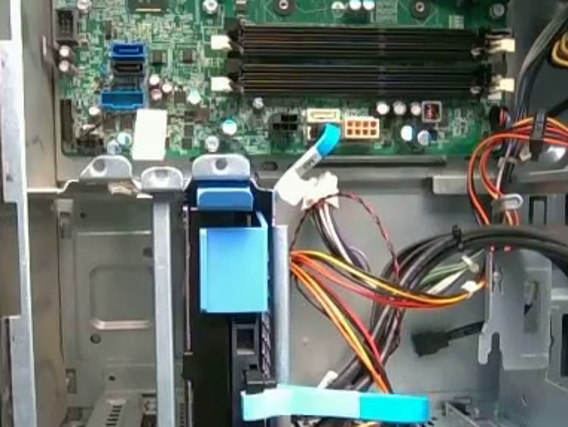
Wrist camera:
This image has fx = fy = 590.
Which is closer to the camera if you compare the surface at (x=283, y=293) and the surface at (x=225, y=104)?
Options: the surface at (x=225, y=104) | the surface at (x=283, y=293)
the surface at (x=283, y=293)
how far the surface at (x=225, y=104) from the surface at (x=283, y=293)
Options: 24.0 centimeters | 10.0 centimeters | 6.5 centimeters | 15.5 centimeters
15.5 centimeters
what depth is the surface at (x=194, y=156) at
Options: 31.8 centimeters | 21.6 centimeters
31.8 centimeters
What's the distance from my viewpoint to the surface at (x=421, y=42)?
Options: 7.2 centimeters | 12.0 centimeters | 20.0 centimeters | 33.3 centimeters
33.3 centimeters
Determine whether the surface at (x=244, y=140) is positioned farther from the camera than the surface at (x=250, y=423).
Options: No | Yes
Yes
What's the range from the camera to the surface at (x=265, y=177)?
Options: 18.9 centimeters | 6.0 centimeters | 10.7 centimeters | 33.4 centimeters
33.4 centimeters
